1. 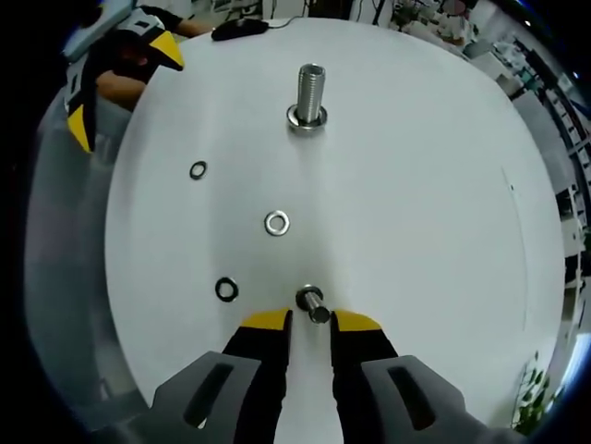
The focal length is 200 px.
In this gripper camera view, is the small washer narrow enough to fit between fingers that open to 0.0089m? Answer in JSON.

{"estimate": false}

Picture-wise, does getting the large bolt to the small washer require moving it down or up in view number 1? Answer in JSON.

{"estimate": "down"}

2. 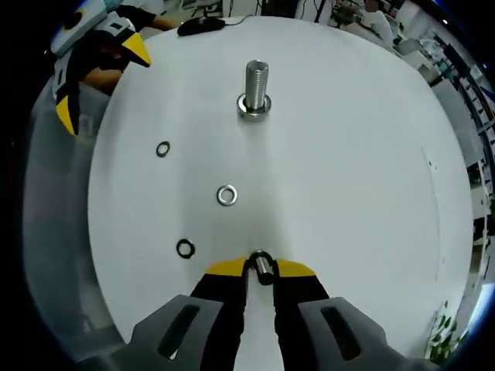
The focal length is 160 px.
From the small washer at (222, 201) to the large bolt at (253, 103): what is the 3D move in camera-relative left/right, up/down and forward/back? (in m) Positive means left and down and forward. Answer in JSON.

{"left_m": -0.028, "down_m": -0.094, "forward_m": -0.002}

